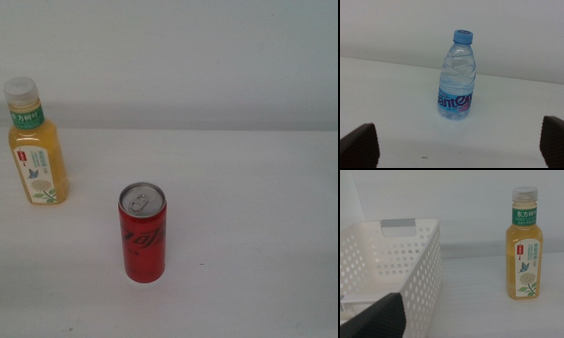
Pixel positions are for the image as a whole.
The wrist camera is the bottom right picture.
**How far should the end effector advance along its axis to be level with the dustbin at pixel column 384, row 270 in cm? Format: JSON**
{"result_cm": 34.4}

**Does the extended centerline of the gripper come within 4.6 cm of the tea bottle at pixel column 523, row 250? Format: JSON**
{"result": false}

**What forward distance along the approach axis separates the fingertips from the tea bottle at pixel column 523, row 250 in cm? Format: JSON**
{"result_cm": 24.3}

**In image terms, is the dustbin at pixel column 384, row 270 left of the end effector? Format: JSON**
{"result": true}

